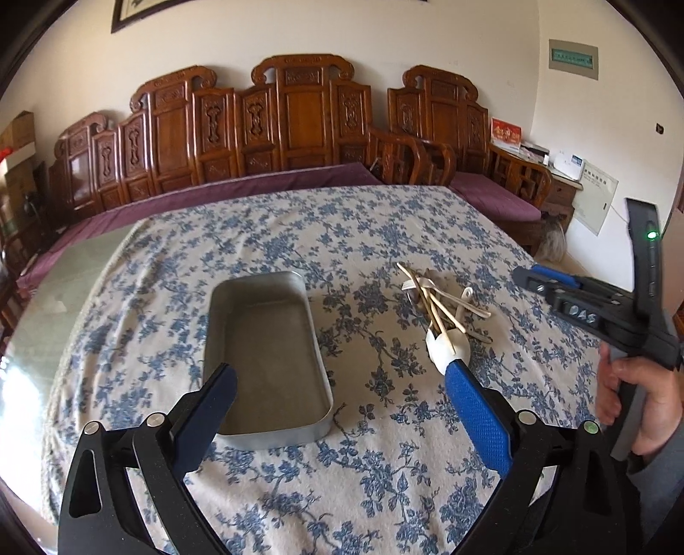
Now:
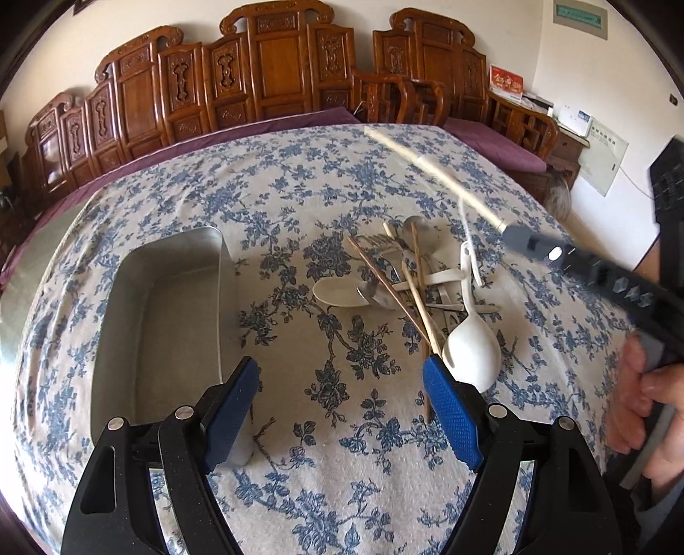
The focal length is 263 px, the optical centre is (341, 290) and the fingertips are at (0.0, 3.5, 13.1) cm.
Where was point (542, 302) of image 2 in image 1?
[524, 329]
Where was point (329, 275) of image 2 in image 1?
[374, 311]
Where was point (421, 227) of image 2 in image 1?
[435, 278]
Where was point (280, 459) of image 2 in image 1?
[350, 430]
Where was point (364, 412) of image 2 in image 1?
[405, 397]
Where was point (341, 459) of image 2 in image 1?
[392, 427]
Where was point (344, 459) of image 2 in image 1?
[394, 427]
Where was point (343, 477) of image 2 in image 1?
[394, 439]
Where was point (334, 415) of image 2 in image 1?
[385, 399]
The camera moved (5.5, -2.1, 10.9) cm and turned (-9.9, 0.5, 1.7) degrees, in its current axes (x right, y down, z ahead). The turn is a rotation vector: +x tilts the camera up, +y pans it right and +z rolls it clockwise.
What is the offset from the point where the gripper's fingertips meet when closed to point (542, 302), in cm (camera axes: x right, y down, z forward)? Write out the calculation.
Same point in image 1: (524, 329)
Lens distortion: too large to triangulate
Estimated depth: about 24.3 cm
Right of the camera: about 23.7 cm
Down from the camera: about 1.3 cm
Offset = (right, down, depth) - fingertips = (23.7, 1.3, 24.3) - (0.0, 3.5, 13.1) = (23.7, -2.2, 11.2) cm
Would closing now pinch that exact spot? no
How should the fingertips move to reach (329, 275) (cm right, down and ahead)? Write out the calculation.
Same point in image 1: (374, 311)
Lens distortion: small
With the camera's turn undone = (374, 311) rotated by (9.9, -0.5, -1.7) degrees = (372, 264)
Disparity in x = 372 - 329 = 43 px
Pixels from centre = 372 - 341 = 31 px
Depth = (focal length * move right - pixels from centre * move ahead) / disparity = (263 * 5.5 - 31 * 10.9) / 43 = (1446.5 - 337.9) / 43 = 1108.6 / 43 = 25.8 cm
Right of the camera = (x - centre x) * depth / focal length = (329 - 341) * 25.8 / 263 = -1.2 cm
Down from the camera = (y - centre y) * depth / focal length = (275 - 290) * 25.8 / 263 = -1.5 cm
Offset = (right, down, depth) - fingertips = (-1.2, -1.5, 25.8) - (0.0, 3.5, 13.1) = (-1.2, -5.0, 12.7) cm
Would closing now pinch that exact spot? no
